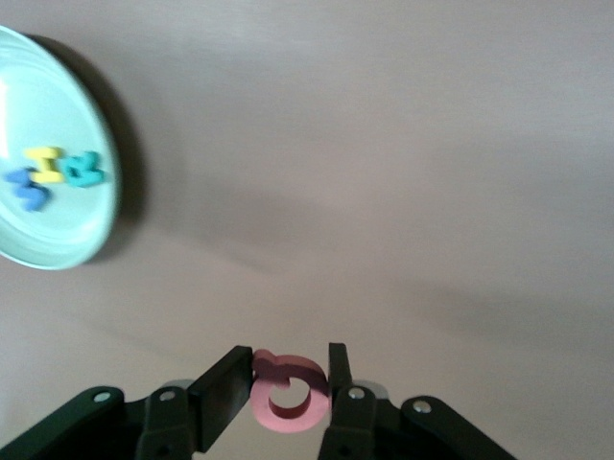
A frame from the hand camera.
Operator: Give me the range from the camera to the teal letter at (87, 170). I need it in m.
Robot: 0.304 meters
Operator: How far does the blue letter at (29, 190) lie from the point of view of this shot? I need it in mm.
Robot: 326 millimeters
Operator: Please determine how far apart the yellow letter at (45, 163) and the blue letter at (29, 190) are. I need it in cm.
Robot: 3.7 centimeters
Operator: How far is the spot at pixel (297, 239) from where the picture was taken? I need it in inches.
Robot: 11.4 inches
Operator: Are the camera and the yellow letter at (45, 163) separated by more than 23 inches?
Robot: No
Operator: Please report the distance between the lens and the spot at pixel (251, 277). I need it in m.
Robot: 0.313 meters
